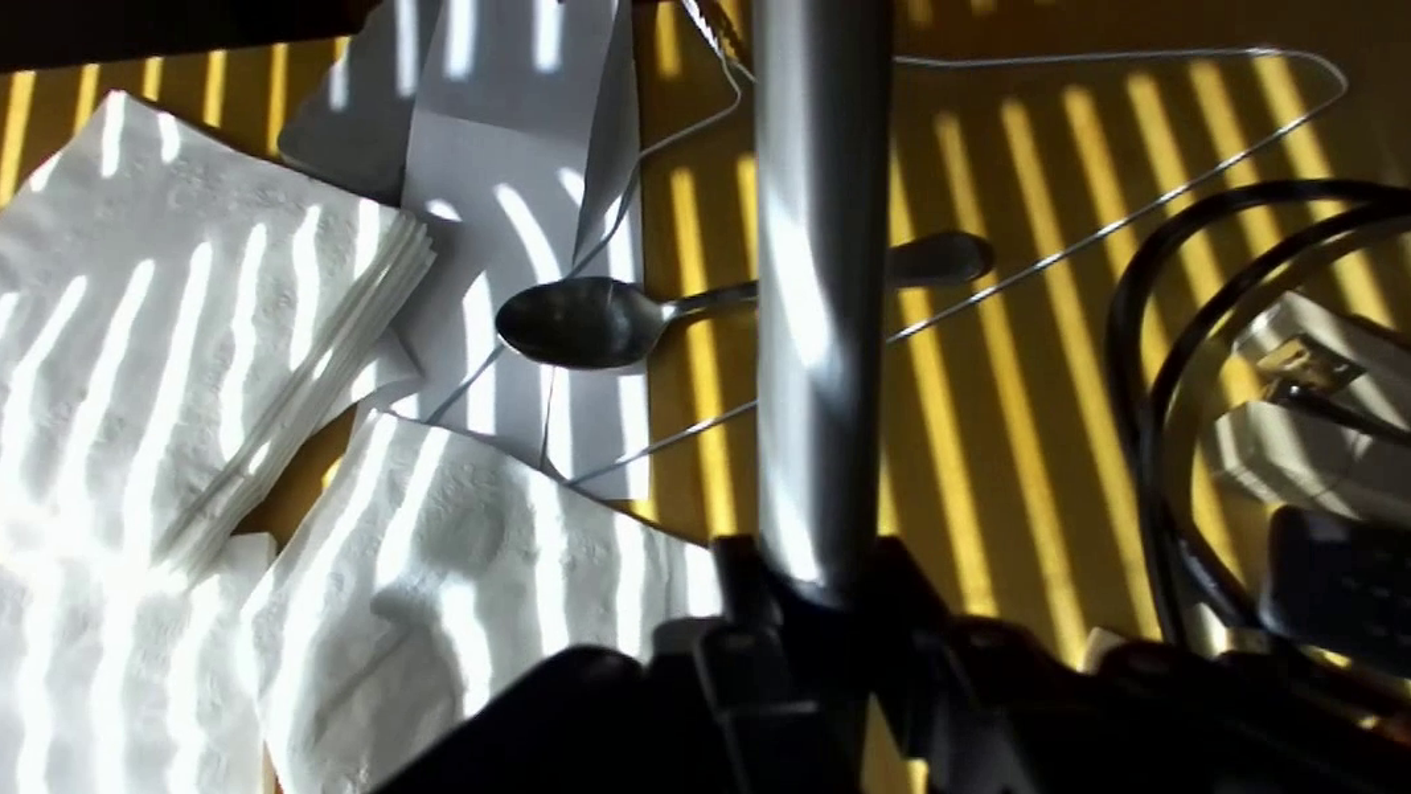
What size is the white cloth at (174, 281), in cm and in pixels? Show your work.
Real size ≈ 16.3 cm
Edges: (3, 499), (269, 163)
Apparent size = √((269 − 3)² + (499 − 163)²) = 429 px
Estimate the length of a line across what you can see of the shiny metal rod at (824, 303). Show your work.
Real size ≈ 1.6 cm
Edges: (762, 303), (884, 303)
Apparent size = 884 − 762 = 122 px
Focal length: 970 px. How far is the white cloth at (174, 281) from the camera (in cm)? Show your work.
Distance = focal length × real size / apparent size = 970 × 16.3 / 429 = 36.9 cm
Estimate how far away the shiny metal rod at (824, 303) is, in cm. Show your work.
Distance = focal length × real size / apparent size = 970 × 1.6 / 122 = 12.7 cm
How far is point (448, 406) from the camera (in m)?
0.375
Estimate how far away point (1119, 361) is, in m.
0.364
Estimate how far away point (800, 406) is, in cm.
13.7
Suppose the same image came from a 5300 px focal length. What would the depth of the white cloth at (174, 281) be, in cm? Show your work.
Distance = focal length × real size / apparent size = 5300 × 16.3 / 429 = 201.4 cm
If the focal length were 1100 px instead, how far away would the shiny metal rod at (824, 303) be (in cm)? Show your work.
Distance = focal length × real size / apparent size = 1100 × 1.6 / 122 = 14.4 cm
